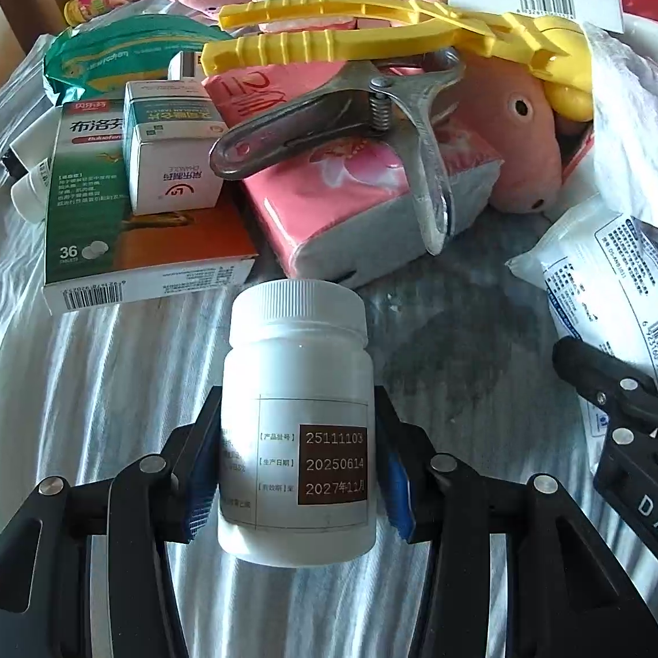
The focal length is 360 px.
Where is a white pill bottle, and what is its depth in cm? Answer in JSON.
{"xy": [299, 387], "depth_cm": 8.5}
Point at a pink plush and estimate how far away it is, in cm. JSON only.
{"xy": [518, 139], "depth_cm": 12.5}
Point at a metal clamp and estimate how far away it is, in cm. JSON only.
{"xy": [339, 121], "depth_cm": 9.8}
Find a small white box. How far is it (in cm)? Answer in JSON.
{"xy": [172, 151], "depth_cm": 11.2}
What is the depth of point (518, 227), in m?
0.154
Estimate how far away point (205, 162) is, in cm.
12.3
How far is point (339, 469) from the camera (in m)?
0.079
